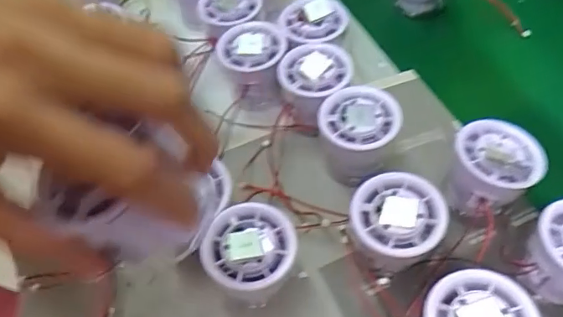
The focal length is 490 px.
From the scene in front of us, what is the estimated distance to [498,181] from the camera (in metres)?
0.325

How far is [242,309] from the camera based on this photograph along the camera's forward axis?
337mm

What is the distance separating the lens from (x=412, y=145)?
0.410 meters

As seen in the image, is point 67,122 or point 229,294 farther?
point 229,294

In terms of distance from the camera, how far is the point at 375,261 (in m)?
0.343

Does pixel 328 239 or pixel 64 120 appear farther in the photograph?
pixel 328 239

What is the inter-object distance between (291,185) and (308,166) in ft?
0.068

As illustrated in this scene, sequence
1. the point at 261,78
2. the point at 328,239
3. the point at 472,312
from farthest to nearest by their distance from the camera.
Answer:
the point at 261,78 → the point at 328,239 → the point at 472,312

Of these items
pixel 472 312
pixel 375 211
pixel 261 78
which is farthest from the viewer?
pixel 261 78

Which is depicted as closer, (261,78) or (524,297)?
(524,297)

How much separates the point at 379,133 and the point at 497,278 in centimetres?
12.1

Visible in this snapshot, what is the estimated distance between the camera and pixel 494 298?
273 millimetres

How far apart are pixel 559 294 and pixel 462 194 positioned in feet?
0.278

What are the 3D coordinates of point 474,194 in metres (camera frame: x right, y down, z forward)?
(0.131, 0.024, 0.336)

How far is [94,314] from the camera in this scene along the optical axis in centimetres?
33.6

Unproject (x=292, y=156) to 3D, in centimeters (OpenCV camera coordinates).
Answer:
(0.9, -0.2, 39.1)

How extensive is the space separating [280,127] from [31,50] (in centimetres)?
26.3

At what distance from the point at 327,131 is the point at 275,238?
8.9 cm

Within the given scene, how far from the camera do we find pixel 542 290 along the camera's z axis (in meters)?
0.312

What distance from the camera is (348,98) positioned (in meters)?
0.370

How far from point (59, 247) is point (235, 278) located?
128mm

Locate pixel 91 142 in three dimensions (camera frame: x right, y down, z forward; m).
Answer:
(-0.062, -0.005, 0.162)

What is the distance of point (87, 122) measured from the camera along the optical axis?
160mm
